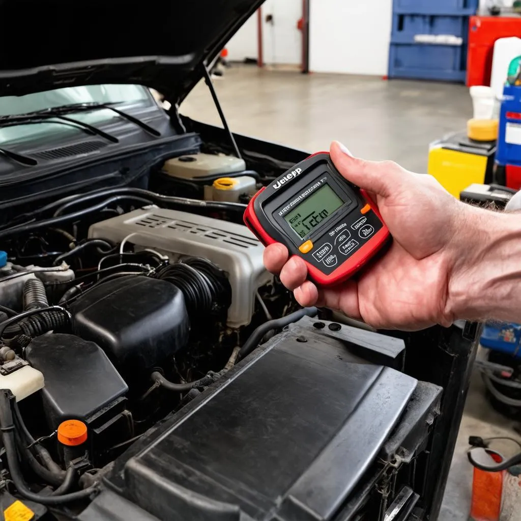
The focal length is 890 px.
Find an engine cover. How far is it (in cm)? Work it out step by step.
Position in the image: (198, 243)
Opposite edges: (96, 223), (268, 281)
Apparent size = √((268 - 96)² + (281 - 223)²) = 182 px
Real size ≈ 46.3 cm
Distance = focal length · real size / apparent size = 890 · 46.3 / 182 = 226.4 cm
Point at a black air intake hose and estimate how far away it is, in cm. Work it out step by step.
Position in the image: (199, 285)
Opposite edges: (169, 264), (228, 307)
Apparent size = √((228 - 169)² + (307 - 264)²) = 73 px
Real size ≈ 17.2 cm
Distance = focal length · real size / apparent size = 890 · 17.2 / 73 = 209.7 cm
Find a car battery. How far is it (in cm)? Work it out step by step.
Position in the image: (461, 162)
Opposite edges: (428, 164), (493, 160)
Apparent size = √((493 - 428)² + (164 - 160)²) = 65 px
Real size ≈ 29.4 cm
Distance = focal length · real size / apparent size = 890 · 29.4 / 65 = 402.6 cm
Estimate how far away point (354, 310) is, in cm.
204.2
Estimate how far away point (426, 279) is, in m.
1.960
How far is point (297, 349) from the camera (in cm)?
192.3
